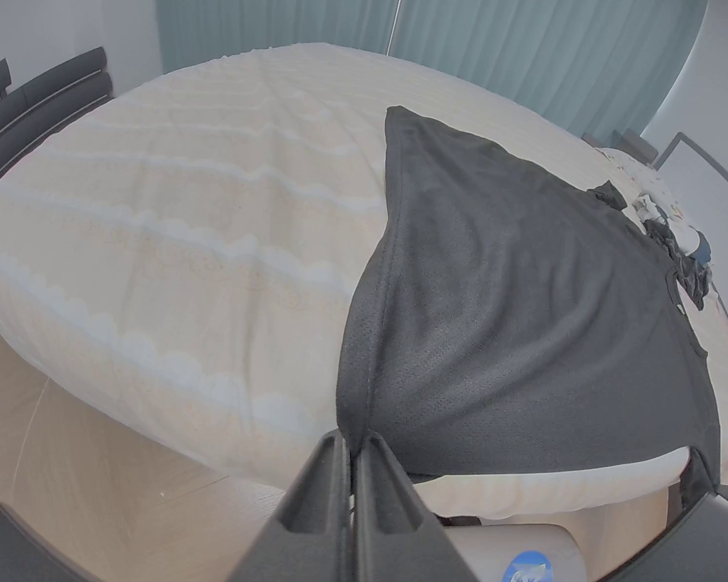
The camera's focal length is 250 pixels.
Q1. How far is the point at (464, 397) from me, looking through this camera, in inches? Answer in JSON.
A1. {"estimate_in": 4.6}

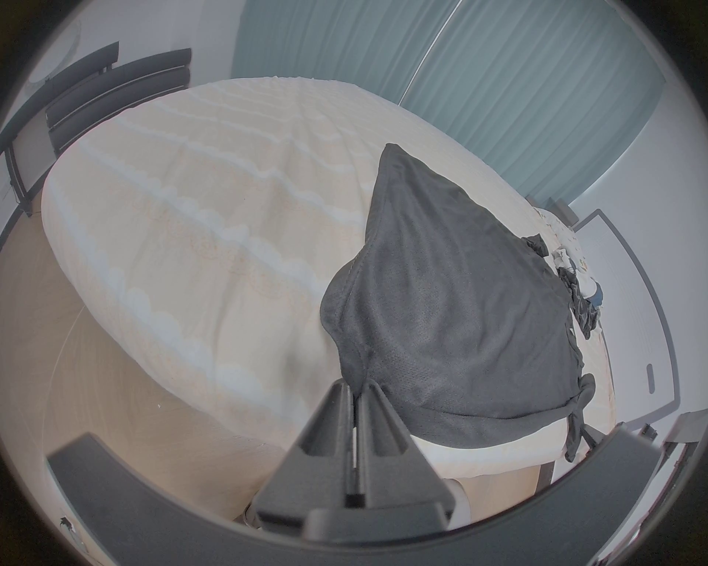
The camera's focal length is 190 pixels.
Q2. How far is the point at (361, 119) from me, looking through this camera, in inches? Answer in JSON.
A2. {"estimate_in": 14.9}

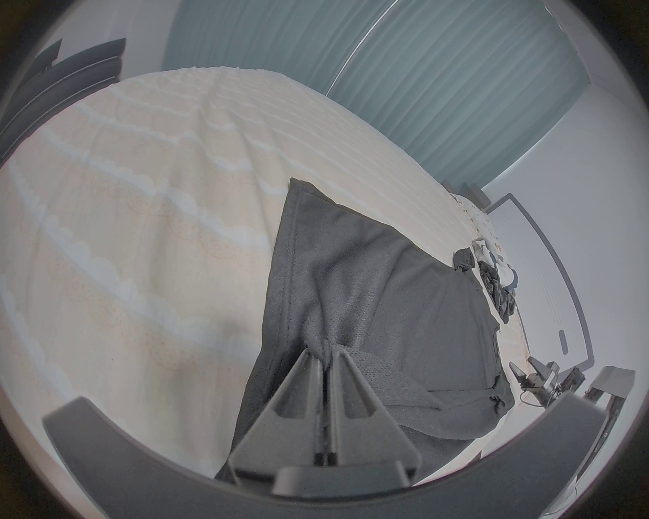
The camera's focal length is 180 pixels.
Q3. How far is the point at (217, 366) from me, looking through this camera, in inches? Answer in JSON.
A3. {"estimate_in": 3.2}

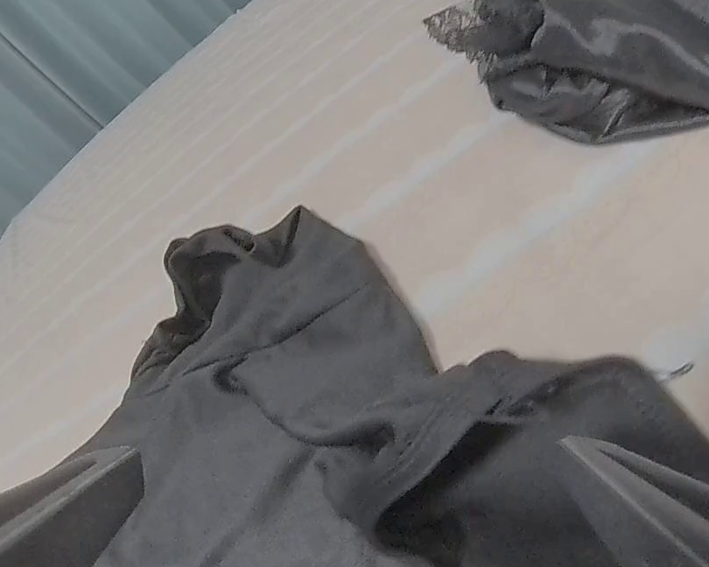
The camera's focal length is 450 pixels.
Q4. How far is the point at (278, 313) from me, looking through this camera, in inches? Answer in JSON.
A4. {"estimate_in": 8.8}

